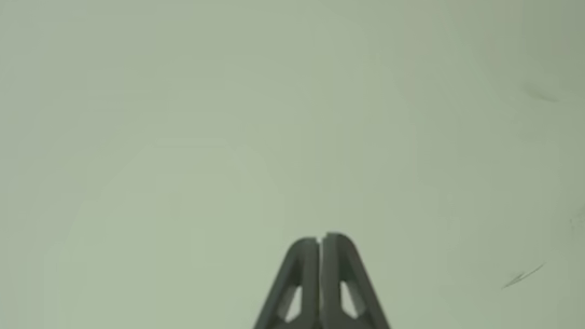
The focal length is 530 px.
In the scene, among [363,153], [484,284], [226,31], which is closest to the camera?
[226,31]

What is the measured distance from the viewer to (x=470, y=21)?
1.759 feet

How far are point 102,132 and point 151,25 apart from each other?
0.118m

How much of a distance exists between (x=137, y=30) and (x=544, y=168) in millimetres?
464

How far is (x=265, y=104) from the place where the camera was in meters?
0.553

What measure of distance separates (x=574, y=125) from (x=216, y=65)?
0.394m

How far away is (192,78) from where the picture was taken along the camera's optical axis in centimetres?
53.2

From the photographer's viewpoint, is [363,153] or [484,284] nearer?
[363,153]

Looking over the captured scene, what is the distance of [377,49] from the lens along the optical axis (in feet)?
1.772

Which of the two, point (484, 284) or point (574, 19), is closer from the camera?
point (574, 19)

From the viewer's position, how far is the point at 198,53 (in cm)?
52.2

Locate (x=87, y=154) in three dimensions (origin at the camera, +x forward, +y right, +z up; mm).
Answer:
(555, -207, 9)

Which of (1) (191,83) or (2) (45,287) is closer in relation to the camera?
(1) (191,83)

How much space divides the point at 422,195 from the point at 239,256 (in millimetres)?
226

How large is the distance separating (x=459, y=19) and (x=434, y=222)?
232 millimetres

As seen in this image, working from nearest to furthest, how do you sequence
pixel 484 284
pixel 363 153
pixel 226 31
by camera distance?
pixel 226 31 → pixel 363 153 → pixel 484 284

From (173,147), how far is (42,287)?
0.796 feet

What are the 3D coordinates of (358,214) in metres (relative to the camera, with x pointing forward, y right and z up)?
(0.625, 0.078, -0.059)

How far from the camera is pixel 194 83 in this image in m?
0.536

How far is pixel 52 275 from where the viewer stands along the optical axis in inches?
24.18

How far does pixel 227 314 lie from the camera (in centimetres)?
67.3

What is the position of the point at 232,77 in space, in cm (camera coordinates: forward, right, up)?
(53.7, -5.7, 8.3)

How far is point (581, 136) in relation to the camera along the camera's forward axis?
1.996 ft
